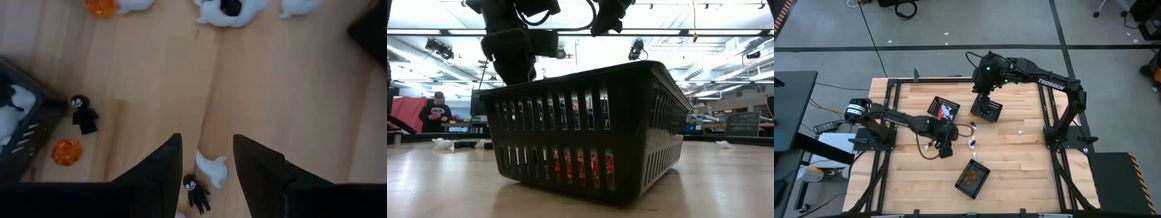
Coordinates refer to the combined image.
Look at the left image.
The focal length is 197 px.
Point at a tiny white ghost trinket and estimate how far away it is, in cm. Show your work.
Location: (212, 171)
Edge pixels: (197, 166), (227, 173)
Apparent size = sqrt((227 - 197)^2 + (173 - 166)^2) = 31 px
Real size: about 2.8 cm
Distance = focal length * real size / apparent size = 197 * 2.8 / 31 = 17.8 cm
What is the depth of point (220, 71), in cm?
17.6
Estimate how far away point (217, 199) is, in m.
0.18
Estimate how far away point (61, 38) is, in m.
0.18
